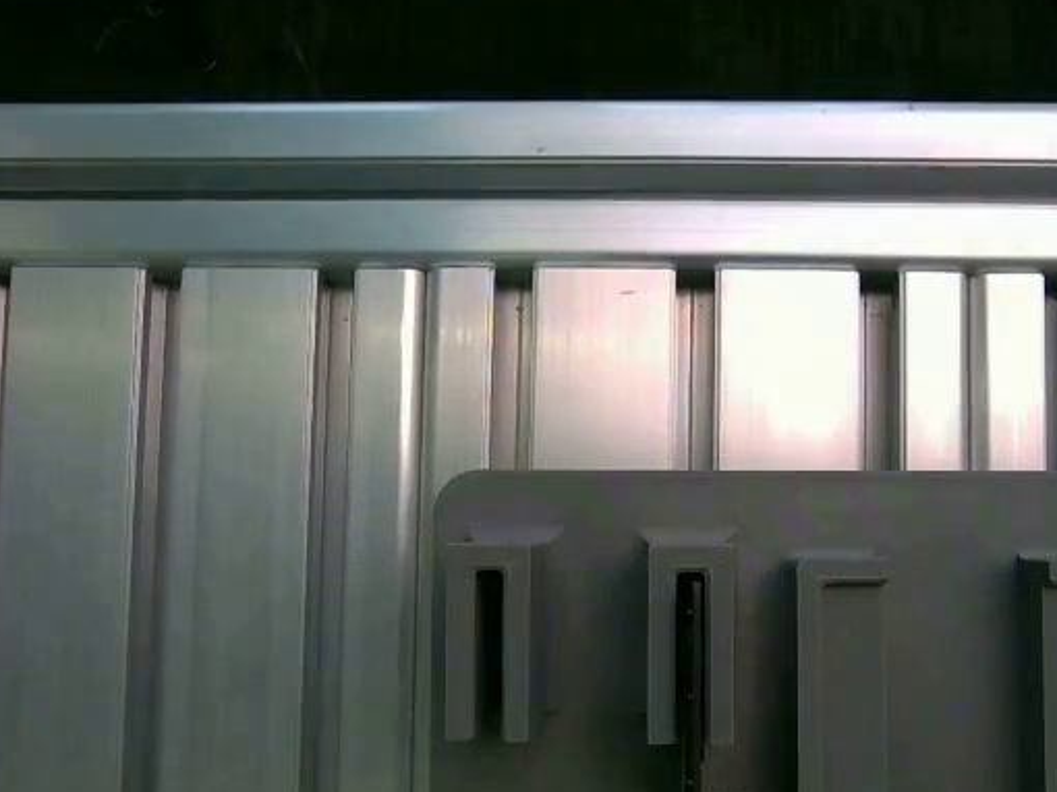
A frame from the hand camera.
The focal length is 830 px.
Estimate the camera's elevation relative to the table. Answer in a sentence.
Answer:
The camera is at 17.5 centimeters.
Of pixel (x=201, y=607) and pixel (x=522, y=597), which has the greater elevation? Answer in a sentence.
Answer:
Pixel (x=522, y=597) is higher.
